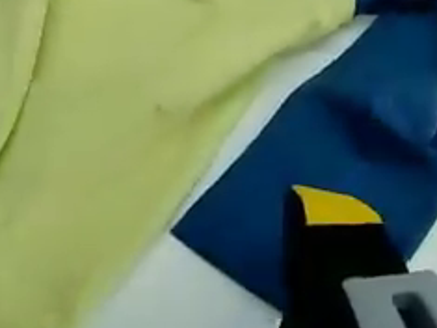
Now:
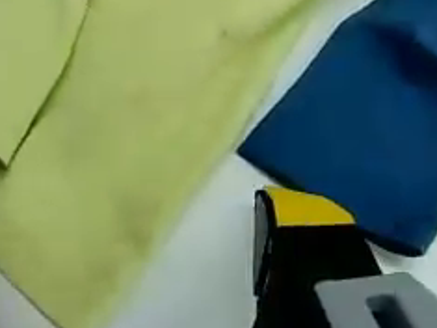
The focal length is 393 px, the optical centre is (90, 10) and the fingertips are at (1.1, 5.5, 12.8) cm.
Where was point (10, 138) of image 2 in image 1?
out of view
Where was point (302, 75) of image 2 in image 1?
[245, 151]
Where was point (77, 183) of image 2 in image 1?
[15, 257]
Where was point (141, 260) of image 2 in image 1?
out of view
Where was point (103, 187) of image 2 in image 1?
[39, 262]
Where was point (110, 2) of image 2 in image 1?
[58, 70]
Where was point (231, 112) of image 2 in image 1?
[170, 189]
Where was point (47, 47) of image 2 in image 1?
out of view
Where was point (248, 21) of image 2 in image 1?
[195, 90]
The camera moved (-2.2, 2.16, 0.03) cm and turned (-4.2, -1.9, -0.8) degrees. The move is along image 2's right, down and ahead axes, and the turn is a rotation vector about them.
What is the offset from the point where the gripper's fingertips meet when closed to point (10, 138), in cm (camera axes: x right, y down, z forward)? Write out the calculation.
Match in image 1: out of view, so can't triangulate
Depth ≈ 15.1 cm
Right of the camera ≈ -3.3 cm
Down from the camera ≈ 5.2 cm
Offset = (right, down, depth) - fingertips = (-3.3, 5.2, 15.1) - (1.1, 5.5, 12.8) = (-4.4, -0.3, 2.3) cm
Between the fingers? no
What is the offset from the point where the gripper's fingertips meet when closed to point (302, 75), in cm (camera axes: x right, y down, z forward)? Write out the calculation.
Match in image 1: (245, 151)
Lens distortion: too large to triangulate
Depth ≈ 15.4 cm
Right of the camera ≈ 9.4 cm
Down from the camera ≈ 2.9 cm
Offset = (right, down, depth) - fingertips = (9.4, 2.9, 15.4) - (1.1, 5.5, 12.8) = (8.3, -2.6, 2.6) cm
Between the fingers? no
